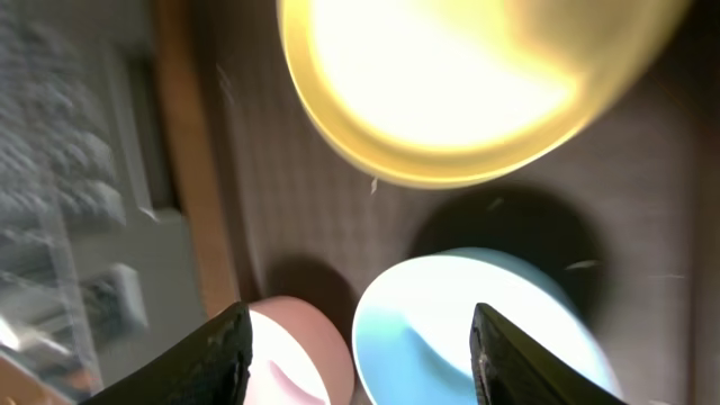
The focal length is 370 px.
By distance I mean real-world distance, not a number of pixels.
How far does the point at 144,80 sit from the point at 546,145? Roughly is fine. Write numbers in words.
Thirty-three centimetres.

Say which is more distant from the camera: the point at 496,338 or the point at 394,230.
The point at 394,230.

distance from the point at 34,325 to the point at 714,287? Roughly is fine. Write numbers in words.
Fifty-eight centimetres.

